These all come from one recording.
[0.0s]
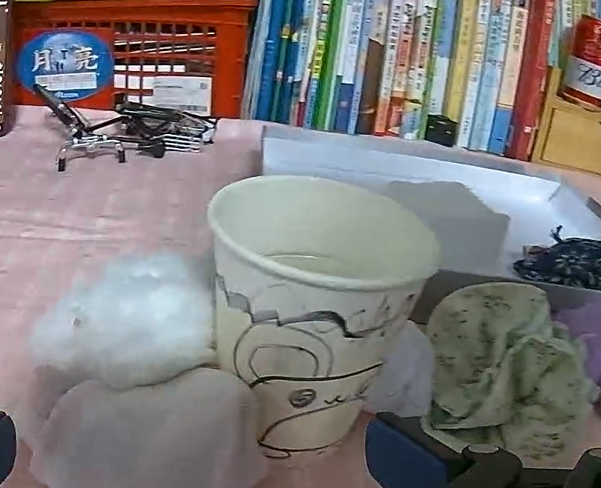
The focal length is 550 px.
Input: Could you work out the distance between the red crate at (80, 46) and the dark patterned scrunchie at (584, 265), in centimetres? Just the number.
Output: 48.8
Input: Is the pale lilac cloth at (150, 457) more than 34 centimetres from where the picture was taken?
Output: nope
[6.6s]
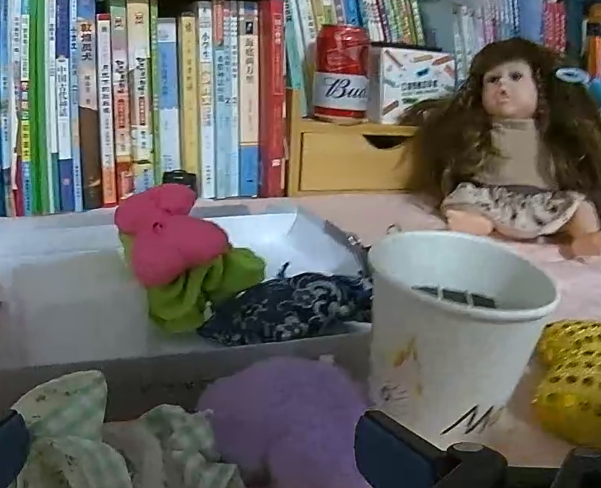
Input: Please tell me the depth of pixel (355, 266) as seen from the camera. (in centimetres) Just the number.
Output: 38.1
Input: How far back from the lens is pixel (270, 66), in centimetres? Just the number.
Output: 59.5
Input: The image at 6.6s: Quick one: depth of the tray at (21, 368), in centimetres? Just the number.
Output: 20.3
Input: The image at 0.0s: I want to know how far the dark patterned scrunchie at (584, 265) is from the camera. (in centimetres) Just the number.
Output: 30.8
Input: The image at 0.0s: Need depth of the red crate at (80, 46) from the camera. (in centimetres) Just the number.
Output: 50.6
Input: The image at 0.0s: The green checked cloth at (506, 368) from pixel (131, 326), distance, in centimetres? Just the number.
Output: 13.9
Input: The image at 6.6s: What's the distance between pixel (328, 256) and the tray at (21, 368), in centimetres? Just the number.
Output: 25.6
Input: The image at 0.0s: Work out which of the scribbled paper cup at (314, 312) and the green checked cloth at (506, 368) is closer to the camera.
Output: scribbled paper cup
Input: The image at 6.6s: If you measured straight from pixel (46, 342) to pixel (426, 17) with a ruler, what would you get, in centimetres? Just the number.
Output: 66.6
